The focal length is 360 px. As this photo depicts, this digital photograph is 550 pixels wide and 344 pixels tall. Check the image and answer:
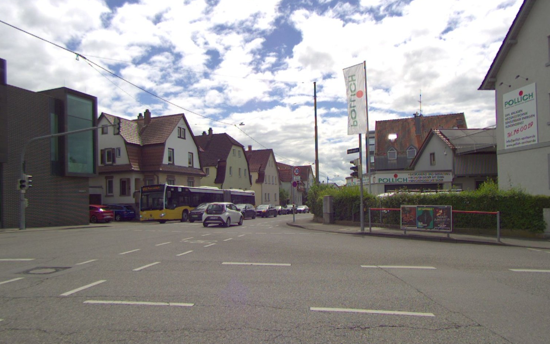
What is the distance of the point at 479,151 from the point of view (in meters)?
27.0

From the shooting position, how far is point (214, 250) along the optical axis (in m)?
9.71

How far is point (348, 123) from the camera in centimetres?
2751

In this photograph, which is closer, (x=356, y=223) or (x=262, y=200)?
(x=356, y=223)

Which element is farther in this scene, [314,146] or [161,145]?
[161,145]

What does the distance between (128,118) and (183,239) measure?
31.7m

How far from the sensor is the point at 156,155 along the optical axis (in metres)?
35.8

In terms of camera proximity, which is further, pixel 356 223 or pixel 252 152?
pixel 252 152

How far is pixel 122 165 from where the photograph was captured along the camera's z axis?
34.8m

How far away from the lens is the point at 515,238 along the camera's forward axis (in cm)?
1282

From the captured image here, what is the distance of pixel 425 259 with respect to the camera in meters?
8.48

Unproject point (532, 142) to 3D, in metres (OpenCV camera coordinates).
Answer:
(13.42, -1.45, 19.60)

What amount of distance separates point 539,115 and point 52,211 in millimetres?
30291

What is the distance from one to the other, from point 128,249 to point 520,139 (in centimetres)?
2034

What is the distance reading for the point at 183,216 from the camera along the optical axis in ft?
96.2

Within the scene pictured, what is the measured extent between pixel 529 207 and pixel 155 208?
22.6 metres

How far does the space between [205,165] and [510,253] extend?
43.0 meters

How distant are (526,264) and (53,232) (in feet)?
51.9

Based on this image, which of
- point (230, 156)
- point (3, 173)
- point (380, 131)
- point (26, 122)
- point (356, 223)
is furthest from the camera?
point (380, 131)

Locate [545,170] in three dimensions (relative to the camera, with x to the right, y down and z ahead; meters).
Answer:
(13.57, -0.03, 18.80)

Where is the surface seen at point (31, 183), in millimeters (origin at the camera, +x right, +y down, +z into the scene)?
(-16364, 698, 23521)

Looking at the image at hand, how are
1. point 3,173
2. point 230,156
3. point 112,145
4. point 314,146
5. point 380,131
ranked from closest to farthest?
point 3,173 < point 314,146 < point 112,145 < point 230,156 < point 380,131

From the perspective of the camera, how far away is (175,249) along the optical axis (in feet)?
30.8
